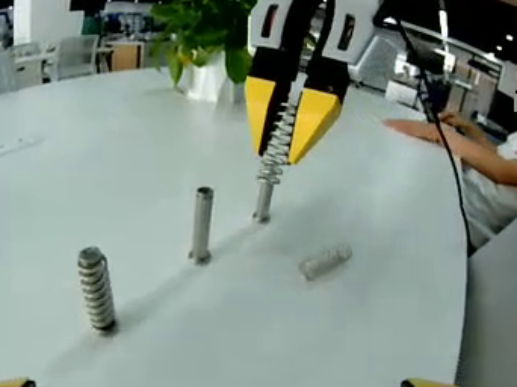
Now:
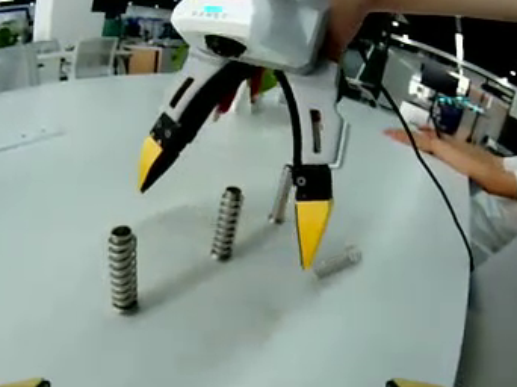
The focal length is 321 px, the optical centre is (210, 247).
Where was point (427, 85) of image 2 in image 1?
[412, 63]
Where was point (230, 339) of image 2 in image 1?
[216, 351]
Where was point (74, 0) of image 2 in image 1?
[52, 1]
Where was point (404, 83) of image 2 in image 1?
[390, 63]
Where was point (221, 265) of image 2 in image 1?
[200, 269]
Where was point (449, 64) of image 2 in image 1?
[434, 41]
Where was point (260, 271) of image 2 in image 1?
[246, 274]
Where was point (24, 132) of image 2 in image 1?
[4, 141]
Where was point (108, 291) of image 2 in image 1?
[85, 313]
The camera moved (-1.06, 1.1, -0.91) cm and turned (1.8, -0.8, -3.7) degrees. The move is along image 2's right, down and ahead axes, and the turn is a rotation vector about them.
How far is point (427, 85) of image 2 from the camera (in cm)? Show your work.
Match in image 1: (412, 63)
Lens distortion: too large to triangulate
Depth ~ 390.1 cm
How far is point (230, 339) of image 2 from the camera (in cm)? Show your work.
Match in image 1: (216, 351)
Lens distortion: small
With the camera's turn undone = (216, 351) rotated by (-1.8, 0.8, 3.7) degrees = (213, 363)
Shift in y = 363 - 339 = 24 px
Pixels from centre = 363 - 247 = 116 px
Depth = (focal length * move down - pixels from centre * move ahead) / shift = (321 * 1.1 - 116 * (-0.91)) / 24 = (353.1 - (-105.56)) / 24 = 458.66 / 24 = 19.1 cm
